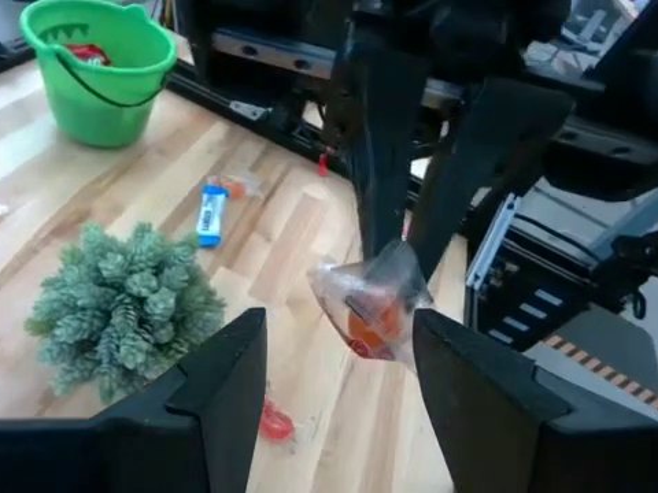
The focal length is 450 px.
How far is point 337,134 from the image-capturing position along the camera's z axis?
0.173m

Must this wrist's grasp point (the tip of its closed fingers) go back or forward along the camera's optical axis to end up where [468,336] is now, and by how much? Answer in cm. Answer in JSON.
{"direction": "back", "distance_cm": 1.9}

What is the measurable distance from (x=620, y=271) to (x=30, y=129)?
2.901 feet

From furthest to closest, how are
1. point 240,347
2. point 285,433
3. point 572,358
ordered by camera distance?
point 572,358, point 285,433, point 240,347

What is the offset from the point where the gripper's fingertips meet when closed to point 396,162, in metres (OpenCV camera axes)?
(0.018, -0.047, 0.035)

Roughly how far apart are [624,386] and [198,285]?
2.338 metres

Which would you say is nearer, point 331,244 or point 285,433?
point 285,433

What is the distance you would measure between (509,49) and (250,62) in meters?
0.095

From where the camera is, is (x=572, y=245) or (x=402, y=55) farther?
(x=572, y=245)

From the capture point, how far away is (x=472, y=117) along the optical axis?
14.3 centimetres

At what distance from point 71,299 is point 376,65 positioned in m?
0.270

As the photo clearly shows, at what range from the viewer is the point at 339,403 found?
45.8 centimetres

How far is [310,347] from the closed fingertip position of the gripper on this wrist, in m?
0.391

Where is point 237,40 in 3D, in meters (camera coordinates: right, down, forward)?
(-0.033, -0.074, 0.157)

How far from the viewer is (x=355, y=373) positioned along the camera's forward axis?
49.0 cm

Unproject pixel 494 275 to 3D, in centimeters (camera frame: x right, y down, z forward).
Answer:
(27.7, 5.0, 76.5)

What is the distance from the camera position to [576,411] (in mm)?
62

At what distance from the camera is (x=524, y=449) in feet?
0.211

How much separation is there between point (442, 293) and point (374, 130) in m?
0.520

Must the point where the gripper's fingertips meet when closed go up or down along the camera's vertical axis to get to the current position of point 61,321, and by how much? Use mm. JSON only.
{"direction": "down", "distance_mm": 31}

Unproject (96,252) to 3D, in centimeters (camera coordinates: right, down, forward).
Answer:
(-17.3, 0.5, 31.9)

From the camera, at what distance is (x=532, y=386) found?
0.069 m

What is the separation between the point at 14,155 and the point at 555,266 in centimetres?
80.2

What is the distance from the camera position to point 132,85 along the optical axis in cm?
48.6

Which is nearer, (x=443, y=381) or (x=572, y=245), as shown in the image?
(x=443, y=381)

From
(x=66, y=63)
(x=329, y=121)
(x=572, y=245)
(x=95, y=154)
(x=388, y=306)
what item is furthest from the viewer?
(x=572, y=245)

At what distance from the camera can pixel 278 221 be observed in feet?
1.973
